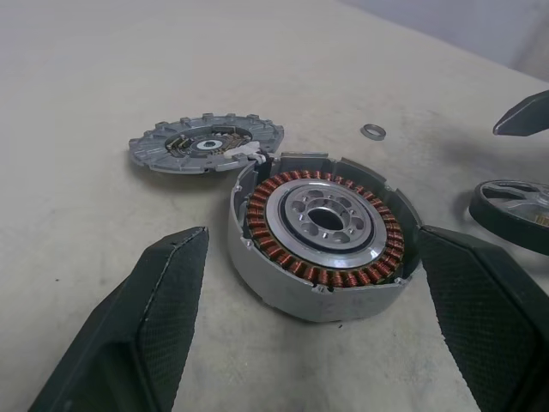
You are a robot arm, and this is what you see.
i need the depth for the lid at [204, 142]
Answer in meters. 0.175
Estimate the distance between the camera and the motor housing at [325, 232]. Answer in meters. 0.130
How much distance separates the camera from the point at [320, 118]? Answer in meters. 0.241
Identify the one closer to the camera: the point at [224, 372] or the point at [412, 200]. point at [224, 372]
